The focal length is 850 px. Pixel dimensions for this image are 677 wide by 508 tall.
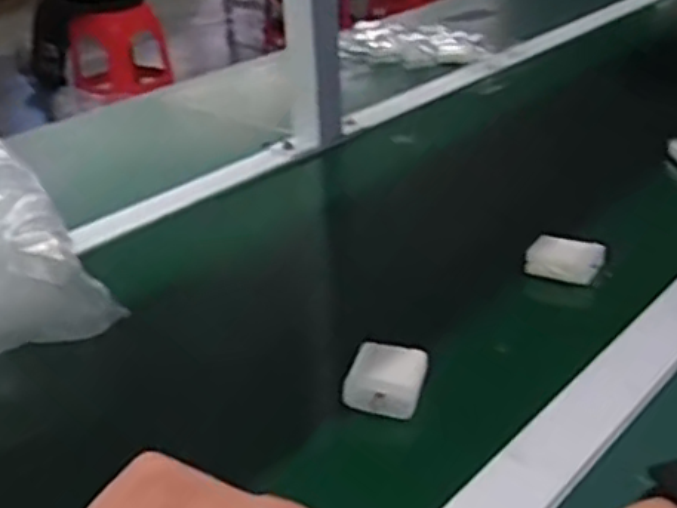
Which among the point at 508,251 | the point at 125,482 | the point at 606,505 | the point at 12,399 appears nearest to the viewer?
the point at 125,482

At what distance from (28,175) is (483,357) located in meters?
0.395

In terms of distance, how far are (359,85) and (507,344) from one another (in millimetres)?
671

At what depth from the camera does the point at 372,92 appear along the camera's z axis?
1.164 meters

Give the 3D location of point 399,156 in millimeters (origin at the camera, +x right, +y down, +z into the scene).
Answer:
(65, -104, 912)

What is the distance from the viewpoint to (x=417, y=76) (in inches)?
44.80

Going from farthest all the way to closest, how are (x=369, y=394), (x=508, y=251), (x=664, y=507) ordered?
(x=508, y=251), (x=369, y=394), (x=664, y=507)

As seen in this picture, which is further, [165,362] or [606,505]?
[165,362]

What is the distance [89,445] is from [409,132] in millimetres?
466

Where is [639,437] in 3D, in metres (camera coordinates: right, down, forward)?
(0.191, 0.117, 0.550)

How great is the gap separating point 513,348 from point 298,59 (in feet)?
1.441

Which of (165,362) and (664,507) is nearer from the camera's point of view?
(664,507)

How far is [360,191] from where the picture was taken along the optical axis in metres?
0.898

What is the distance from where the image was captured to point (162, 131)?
39.44 inches

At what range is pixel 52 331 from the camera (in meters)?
0.587

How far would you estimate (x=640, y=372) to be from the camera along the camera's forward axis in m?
0.604

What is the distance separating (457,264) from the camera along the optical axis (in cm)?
92.0

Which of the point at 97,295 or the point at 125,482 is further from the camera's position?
the point at 97,295

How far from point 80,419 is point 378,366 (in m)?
0.269

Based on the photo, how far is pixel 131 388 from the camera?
2.161ft

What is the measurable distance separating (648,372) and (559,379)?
80mm

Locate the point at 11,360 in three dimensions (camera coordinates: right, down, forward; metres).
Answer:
(-0.242, 0.079, 0.628)

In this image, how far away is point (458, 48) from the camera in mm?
1186
